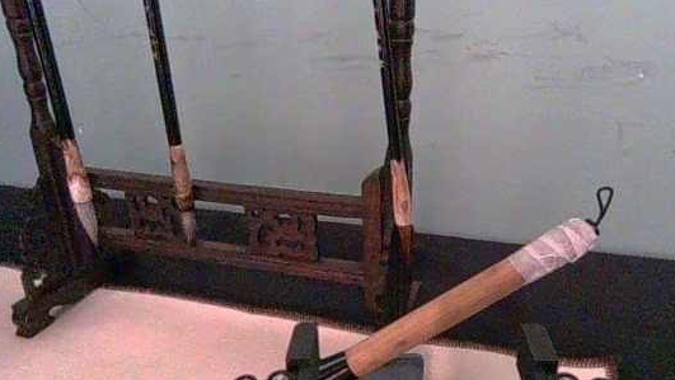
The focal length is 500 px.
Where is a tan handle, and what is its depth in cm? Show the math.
Location: (572, 238)
Edges: (347, 363), (592, 229)
Size in the image = √((592 - 347)² + (363 - 229)²) = 279 px
Physical size ≈ 11.6 cm
Depth = focal length × physical size / size in the image = 500 × 11.6 / 279 = 20.8 cm
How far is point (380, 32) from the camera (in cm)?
24.1
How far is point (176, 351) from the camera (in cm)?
32.9
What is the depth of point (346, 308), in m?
0.359
